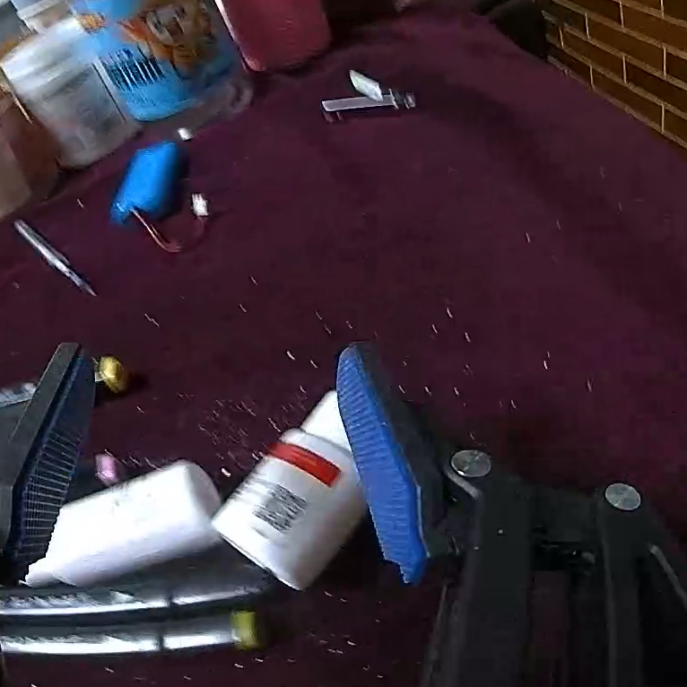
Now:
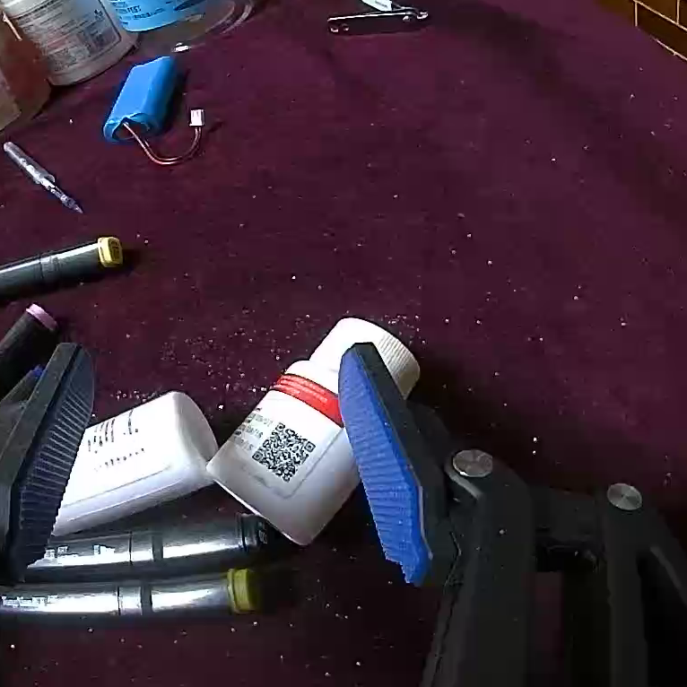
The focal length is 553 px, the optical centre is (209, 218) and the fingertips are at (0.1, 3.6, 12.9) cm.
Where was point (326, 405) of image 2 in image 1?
[317, 468]
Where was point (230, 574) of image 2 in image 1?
[234, 616]
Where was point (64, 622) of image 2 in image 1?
[82, 662]
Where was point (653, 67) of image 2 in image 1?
[622, 144]
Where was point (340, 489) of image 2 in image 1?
[336, 534]
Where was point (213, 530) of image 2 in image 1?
[218, 580]
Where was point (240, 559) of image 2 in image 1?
[244, 603]
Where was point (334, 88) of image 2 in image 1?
[328, 175]
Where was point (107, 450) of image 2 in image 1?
[122, 510]
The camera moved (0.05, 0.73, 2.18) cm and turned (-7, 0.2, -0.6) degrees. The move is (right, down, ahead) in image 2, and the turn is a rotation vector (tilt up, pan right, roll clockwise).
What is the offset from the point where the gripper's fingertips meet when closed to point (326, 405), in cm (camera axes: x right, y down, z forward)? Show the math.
Same point in image 1: (317, 468)
Lens distortion: too large to triangulate
Estimated depth ≈ 12.3 cm
Right of the camera ≈ 2.8 cm
Down from the camera ≈ 4.4 cm
From the fingertips = (right, down, depth) - fingertips = (2.8, 4.4, 12.3) - (0.1, 3.6, 12.9) = (2.7, 0.8, -0.6) cm
Between the fingers? maybe
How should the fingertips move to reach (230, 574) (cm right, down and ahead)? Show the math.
Same point in image 1: (234, 616)
Lens distortion: too large to triangulate
Estimated depth ≈ 11.8 cm
Right of the camera ≈ 0.5 cm
Down from the camera ≈ 8.9 cm
From the fingertips = (right, down, depth) - fingertips = (0.5, 8.9, 11.8) - (0.1, 3.6, 12.9) = (0.4, 5.3, -1.1) cm
Between the fingers? no
